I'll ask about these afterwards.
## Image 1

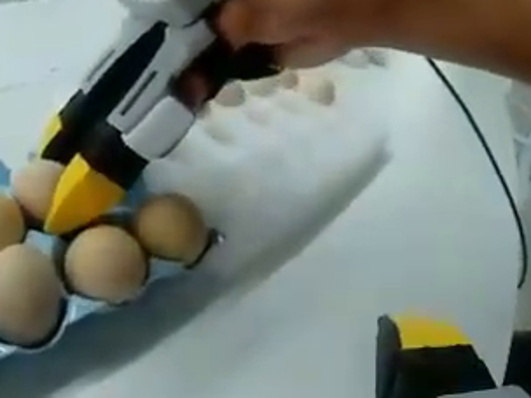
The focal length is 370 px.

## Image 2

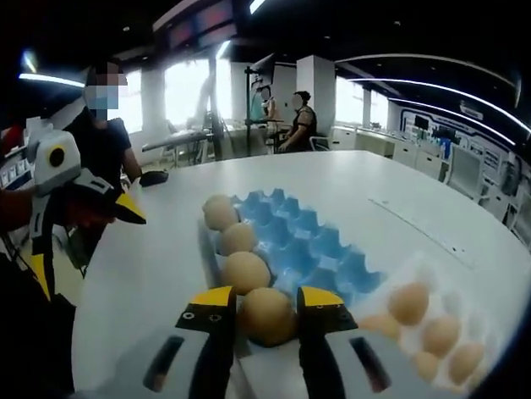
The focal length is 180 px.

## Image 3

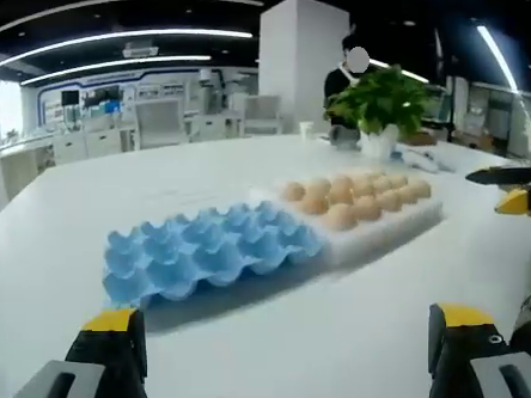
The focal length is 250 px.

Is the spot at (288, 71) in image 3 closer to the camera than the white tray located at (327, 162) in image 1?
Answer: no
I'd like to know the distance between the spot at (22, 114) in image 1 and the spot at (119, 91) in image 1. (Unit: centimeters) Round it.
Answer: 21
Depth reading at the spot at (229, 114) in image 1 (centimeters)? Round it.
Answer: 35
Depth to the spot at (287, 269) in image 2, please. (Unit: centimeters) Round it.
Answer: 16
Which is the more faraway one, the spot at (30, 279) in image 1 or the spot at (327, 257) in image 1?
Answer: spot at (327, 257) in image 1
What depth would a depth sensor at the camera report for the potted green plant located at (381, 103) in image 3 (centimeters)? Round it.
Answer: 71
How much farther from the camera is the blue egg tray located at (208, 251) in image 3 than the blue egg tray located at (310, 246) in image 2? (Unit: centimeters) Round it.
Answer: 7
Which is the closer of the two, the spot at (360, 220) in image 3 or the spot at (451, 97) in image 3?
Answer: spot at (360, 220) in image 3
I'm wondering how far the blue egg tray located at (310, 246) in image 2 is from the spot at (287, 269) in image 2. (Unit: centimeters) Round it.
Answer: 4
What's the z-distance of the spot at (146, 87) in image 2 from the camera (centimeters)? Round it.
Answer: 294
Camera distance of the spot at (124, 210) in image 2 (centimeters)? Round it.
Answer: 16
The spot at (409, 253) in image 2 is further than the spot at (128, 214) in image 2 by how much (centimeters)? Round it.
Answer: 3
